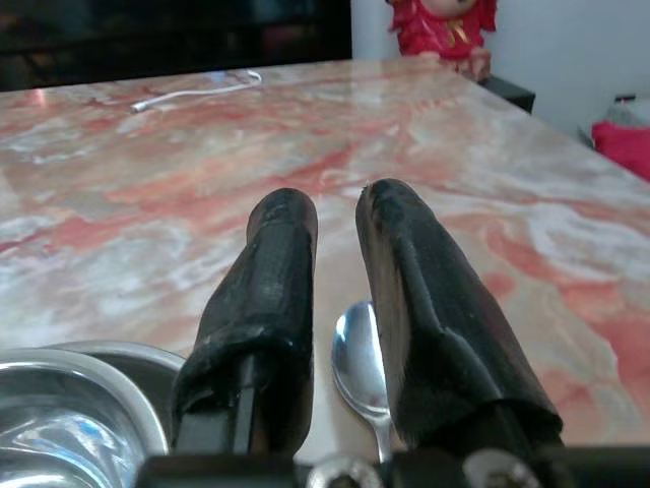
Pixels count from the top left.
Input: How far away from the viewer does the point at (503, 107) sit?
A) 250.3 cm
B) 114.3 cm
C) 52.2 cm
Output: C)
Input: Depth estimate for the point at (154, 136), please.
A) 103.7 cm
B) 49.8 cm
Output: B)
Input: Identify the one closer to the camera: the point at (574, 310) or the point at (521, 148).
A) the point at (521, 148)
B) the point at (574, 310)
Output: B)
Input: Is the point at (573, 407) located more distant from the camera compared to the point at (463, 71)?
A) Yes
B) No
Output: B)
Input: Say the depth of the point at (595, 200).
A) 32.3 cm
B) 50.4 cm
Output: A)
